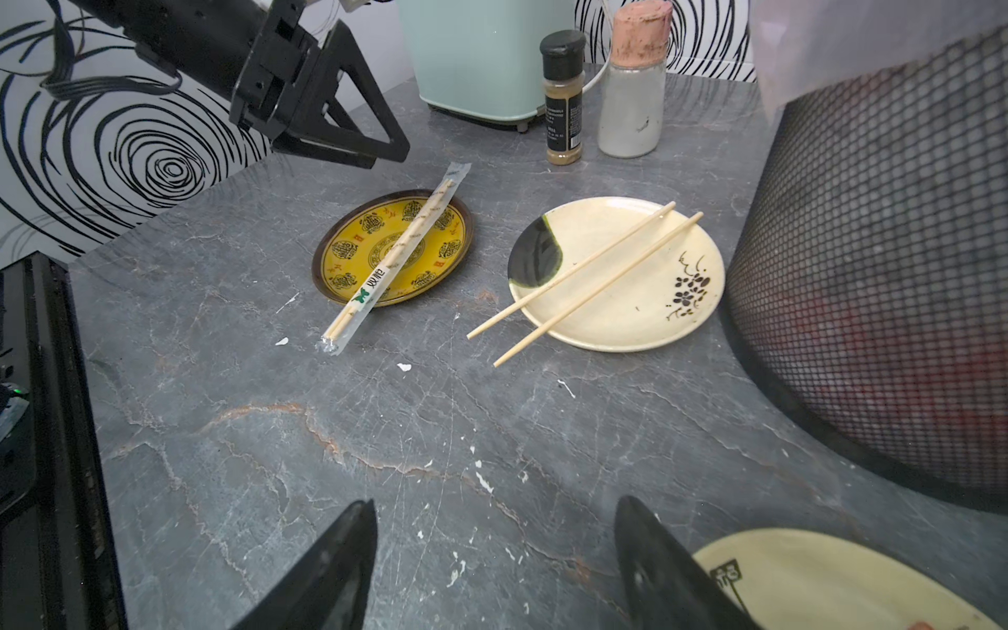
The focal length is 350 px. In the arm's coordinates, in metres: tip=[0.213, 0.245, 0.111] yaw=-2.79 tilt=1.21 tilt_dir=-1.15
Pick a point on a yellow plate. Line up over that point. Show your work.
Yellow plate: pixel (358, 241)
Where the gripper would land: (530, 579)
Error right in the image ≈ -0.156 m
Error up in the image ≈ 0.261 m
Image right, in the arm's axes = (cos(yaw), sin(yaw)) = (cos(-2.79), sin(-2.79)) = (-0.939, -0.344)
Image up, in the arm's axes = (-sin(yaw), cos(yaw)) = (0.344, -0.939)
Move = error right * image right + error up * image up = -0.156 * (-0.939, -0.344) + 0.261 * (0.344, -0.939) = (0.236, -0.191) m
Target = tip + move = (0.213, 0.245) + (0.236, -0.191) = (0.449, 0.054) m
Distance to move = sqrt(0.236^2 + (-0.191)^2) = 0.304 m
Already lined up (within 0.02 m)? 0.304 >= 0.02, so no
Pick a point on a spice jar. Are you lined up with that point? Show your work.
Spice jar: pixel (562, 46)
Where the gripper would land: (530, 579)
Error right in the image ≈ 0.058 m
Error up in the image ≈ 0.341 m
Image right, in the arm's axes = (cos(yaw), sin(yaw)) = (cos(-2.79), sin(-2.79)) = (-0.939, -0.344)
Image up, in the arm's axes = (-sin(yaw), cos(yaw)) = (0.344, -0.939)
Move = error right * image right + error up * image up = 0.058 * (-0.939, -0.344) + 0.341 * (0.344, -0.939) = (0.063, -0.340) m
Target = tip + move = (0.213, 0.245) + (0.063, -0.340) = (0.276, -0.095) m
Distance to move = sqrt(0.063^2 + (-0.340)^2) = 0.346 m
Lined up (within 0.02 m)? 0.346 >= 0.02, so no
